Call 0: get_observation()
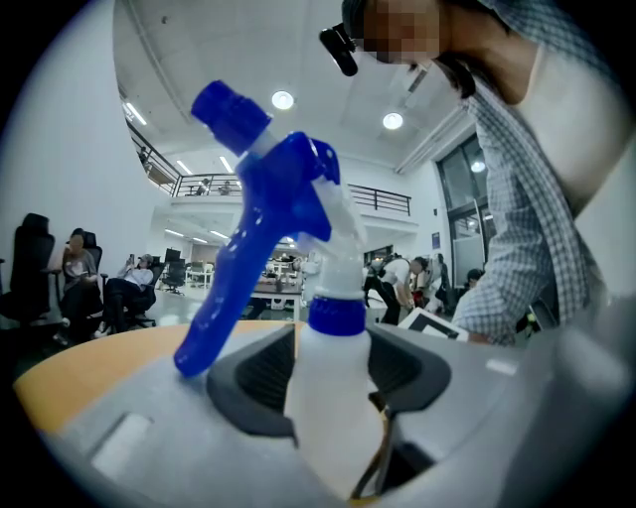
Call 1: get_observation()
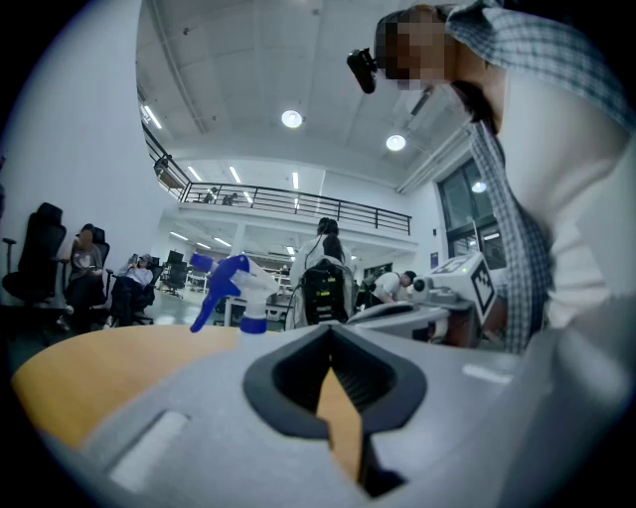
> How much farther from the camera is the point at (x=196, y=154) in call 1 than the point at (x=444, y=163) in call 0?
0.69 metres
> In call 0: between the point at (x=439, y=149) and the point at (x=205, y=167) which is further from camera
The point at (x=205, y=167)
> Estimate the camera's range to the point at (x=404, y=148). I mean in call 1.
Roughly 3.47 metres
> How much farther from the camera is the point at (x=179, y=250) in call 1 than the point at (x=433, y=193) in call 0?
1.49 metres
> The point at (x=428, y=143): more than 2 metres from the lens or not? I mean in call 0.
Yes
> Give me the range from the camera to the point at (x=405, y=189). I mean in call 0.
Roughly 4.00 metres
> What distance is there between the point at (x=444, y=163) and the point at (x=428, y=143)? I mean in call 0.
Roughly 0.69 metres
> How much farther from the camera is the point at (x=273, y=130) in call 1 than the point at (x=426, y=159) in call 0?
0.59 metres
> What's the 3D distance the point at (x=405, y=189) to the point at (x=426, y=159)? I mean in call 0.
Roughly 1.07 metres
